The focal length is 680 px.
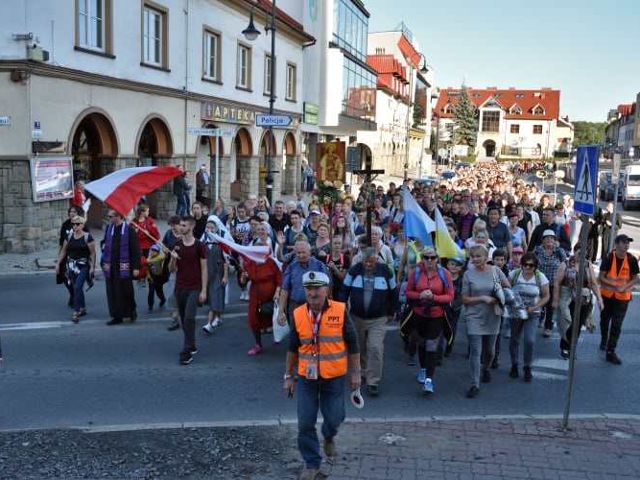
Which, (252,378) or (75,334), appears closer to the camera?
(252,378)

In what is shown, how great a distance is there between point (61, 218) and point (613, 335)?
43.3 feet

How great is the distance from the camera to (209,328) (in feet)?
32.4

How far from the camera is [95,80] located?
17914 mm

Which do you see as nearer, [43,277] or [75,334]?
[75,334]

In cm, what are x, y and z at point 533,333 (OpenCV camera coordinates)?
(256, 112, 825)

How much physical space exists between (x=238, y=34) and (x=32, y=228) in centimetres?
1378

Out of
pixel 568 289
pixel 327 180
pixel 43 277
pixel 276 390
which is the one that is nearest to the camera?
pixel 276 390

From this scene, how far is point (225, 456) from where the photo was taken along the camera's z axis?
5725mm

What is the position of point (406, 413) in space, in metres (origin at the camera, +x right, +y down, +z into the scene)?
(0.88, 1.76, 6.95)

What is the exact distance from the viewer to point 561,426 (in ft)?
21.6

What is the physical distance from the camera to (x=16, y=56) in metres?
15.3

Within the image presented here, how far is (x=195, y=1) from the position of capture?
23.0m

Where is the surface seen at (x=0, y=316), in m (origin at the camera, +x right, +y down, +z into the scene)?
(-4.86, 1.16, 10.32)

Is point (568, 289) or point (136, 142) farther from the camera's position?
point (136, 142)

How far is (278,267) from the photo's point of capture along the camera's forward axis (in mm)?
8820

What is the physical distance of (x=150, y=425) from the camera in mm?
6259

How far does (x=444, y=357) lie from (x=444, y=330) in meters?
1.44

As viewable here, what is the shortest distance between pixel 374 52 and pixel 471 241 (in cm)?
7040

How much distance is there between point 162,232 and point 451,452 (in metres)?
15.8

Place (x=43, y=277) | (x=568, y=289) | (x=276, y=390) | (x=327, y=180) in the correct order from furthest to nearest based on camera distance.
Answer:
(x=327, y=180) > (x=43, y=277) > (x=568, y=289) > (x=276, y=390)

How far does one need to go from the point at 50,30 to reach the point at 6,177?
3.59 metres

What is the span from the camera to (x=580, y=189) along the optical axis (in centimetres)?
661
